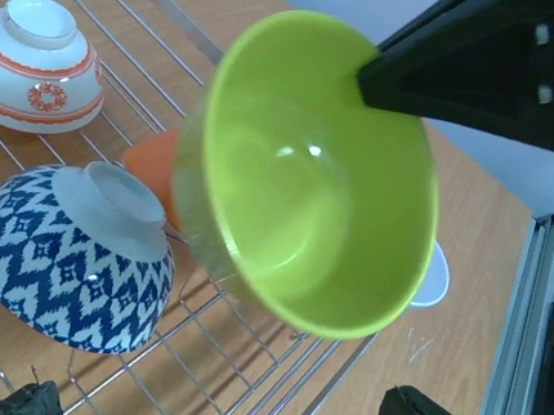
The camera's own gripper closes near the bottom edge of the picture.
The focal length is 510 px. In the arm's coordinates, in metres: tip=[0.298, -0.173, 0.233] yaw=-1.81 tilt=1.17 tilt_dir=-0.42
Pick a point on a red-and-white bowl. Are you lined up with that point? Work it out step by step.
Red-and-white bowl: pixel (30, 65)
Where the gripper would land, going straight down: below the picture
Error right in the picture: about -0.083 m
Error up in the picture: about 0.278 m
Picture right, in the arm's axes = (cos(yaw), sin(yaw)) = (cos(-1.81), sin(-1.81)) = (-0.237, -0.972)
Picture up, in the arm's axes = (-sin(yaw), cos(yaw)) = (0.972, -0.237)
Move = error right * picture right + error up * picture up = -0.083 * (-0.237, -0.972) + 0.278 * (0.972, -0.237) = (0.290, 0.015) m
New position = tip + move = (0.298, -0.173) + (0.290, 0.015) = (0.588, -0.158) m
Distance to move = sqrt(0.290^2 + 0.015^2) = 0.290 m
Lined up (within 0.02 m)? 0.290 >= 0.02, so no
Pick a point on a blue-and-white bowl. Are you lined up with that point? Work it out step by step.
Blue-and-white bowl: pixel (70, 251)
Where the gripper would land, going straight down: below the picture
Error right in the picture: about -0.029 m
Error up in the picture: about 0.100 m
Picture right, in the arm's axes = (cos(yaw), sin(yaw)) = (cos(-1.81), sin(-1.81)) = (-0.237, -0.972)
Picture up, in the arm's axes = (-sin(yaw), cos(yaw)) = (0.972, -0.237)
Move = error right * picture right + error up * picture up = -0.029 * (-0.237, -0.972) + 0.100 * (0.972, -0.237) = (0.104, 0.004) m
New position = tip + move = (0.298, -0.173) + (0.104, 0.004) = (0.402, -0.169) m
Distance to move = sqrt(0.104^2 + 0.004^2) = 0.104 m
Lined up (within 0.02 m)? 0.104 >= 0.02, so no
